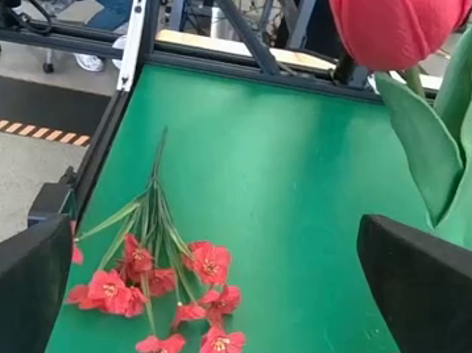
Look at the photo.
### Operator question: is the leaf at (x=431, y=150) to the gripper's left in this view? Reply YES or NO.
NO

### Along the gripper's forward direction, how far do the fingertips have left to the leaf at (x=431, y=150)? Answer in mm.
57

